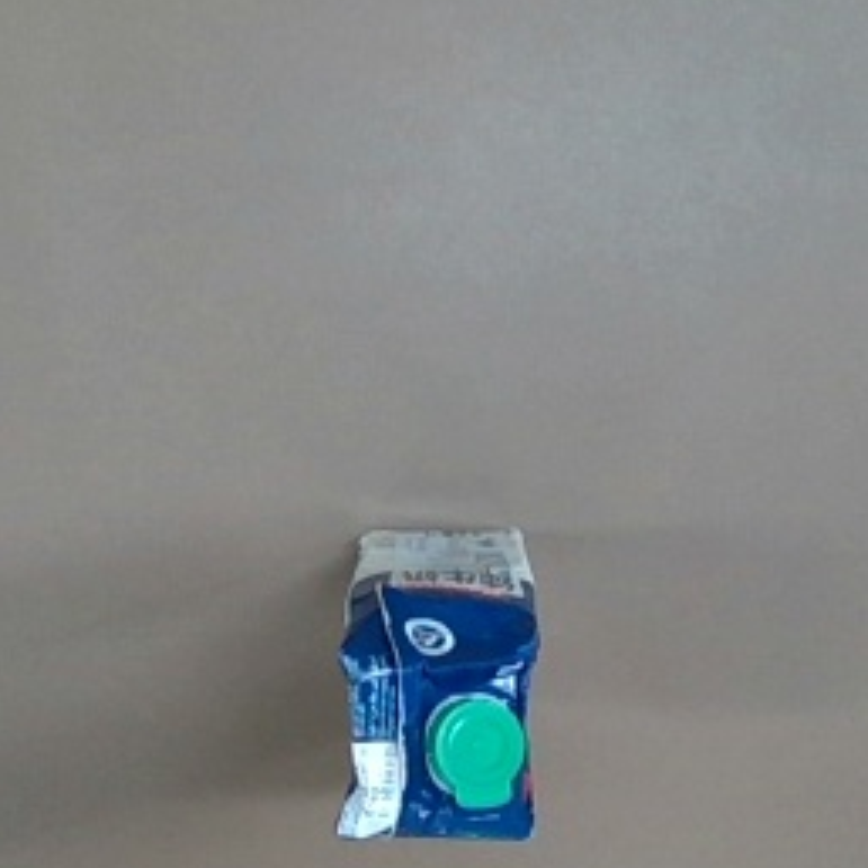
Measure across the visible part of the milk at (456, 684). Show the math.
Physical size ≈ 5.9 cm
Edges: (348, 682), (527, 686)
Size in pixels = √((527 − 348)² + (686 − 682)²) = 179 px
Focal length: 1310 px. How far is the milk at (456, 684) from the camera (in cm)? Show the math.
Distance from the camera = focal length × physical size / size in pixels = 1310 × 5.9 / 179 = 43.2 cm
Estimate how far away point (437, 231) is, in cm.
59.5
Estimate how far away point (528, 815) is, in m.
0.437
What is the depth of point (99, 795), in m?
0.636
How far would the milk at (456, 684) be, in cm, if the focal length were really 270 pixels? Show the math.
Distance from the camera = focal length × physical size / size in pixels = 270 × 5.9 / 179 = 8.9 cm
